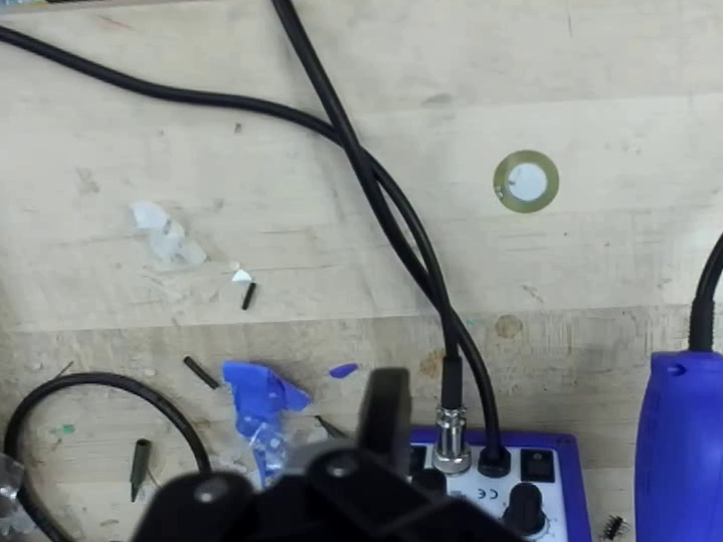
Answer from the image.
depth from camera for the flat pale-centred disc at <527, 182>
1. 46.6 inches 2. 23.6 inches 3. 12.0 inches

3.

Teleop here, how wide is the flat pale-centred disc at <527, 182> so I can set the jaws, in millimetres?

27 millimetres

